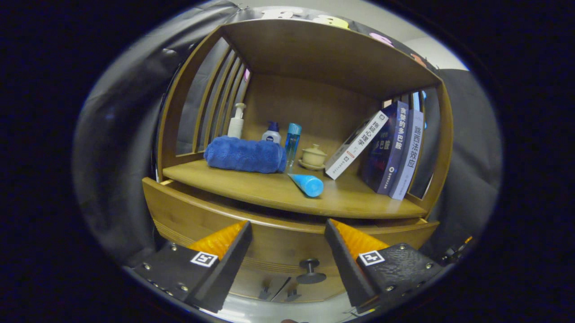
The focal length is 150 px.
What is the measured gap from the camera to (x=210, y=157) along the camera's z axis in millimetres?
242

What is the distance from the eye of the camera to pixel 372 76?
300 mm

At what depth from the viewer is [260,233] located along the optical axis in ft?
0.48

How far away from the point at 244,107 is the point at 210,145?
8.69 inches

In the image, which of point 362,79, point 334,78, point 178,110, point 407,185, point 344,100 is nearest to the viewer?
point 178,110

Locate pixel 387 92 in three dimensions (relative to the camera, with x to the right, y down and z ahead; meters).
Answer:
(0.337, -0.302, 0.361)

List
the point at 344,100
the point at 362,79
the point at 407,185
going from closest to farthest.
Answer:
the point at 407,185 < the point at 362,79 < the point at 344,100

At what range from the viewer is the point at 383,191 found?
0.30 m

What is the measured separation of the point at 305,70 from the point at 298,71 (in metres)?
0.03

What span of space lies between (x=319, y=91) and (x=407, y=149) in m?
0.38

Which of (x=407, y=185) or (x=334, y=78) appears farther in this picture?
(x=334, y=78)

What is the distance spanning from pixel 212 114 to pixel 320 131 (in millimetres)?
355

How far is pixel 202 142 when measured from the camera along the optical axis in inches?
12.32

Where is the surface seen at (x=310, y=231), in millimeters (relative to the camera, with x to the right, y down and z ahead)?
(21, 82, 148)

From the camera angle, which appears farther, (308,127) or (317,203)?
(308,127)

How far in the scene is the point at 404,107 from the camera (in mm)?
249

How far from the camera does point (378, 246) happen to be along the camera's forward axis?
7.9 cm

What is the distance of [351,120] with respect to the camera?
0.49 meters

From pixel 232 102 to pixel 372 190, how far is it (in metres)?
0.49

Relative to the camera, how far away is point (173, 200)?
14.3cm

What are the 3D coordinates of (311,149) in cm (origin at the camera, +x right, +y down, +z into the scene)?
(6.0, -6.1, 42.7)

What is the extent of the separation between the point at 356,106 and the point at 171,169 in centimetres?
60.0
